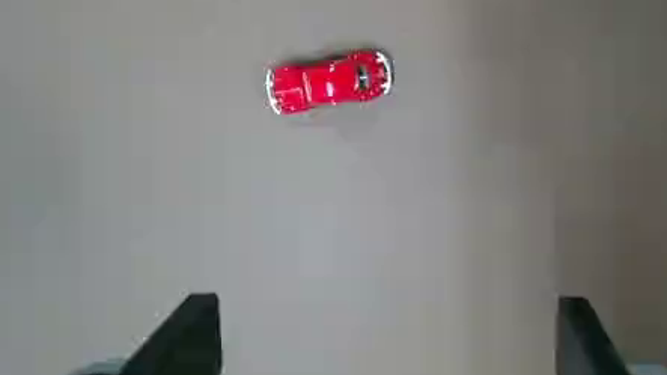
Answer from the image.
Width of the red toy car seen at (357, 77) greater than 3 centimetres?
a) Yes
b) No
a

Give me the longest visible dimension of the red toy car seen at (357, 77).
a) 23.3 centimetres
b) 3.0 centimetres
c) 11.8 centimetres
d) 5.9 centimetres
c

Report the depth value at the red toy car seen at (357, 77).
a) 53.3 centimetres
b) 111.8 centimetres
a

